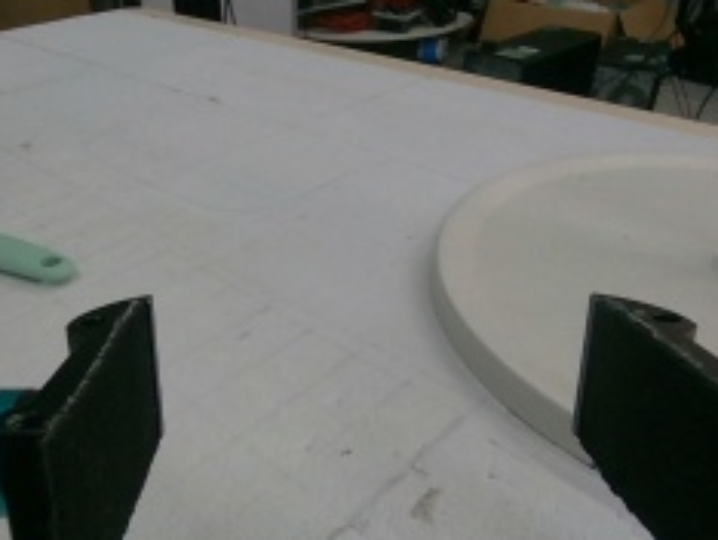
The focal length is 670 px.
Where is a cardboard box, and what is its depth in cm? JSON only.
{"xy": [609, 13], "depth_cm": 220.6}
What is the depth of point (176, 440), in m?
0.177
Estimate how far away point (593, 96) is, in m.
1.735
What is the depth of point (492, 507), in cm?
15.6
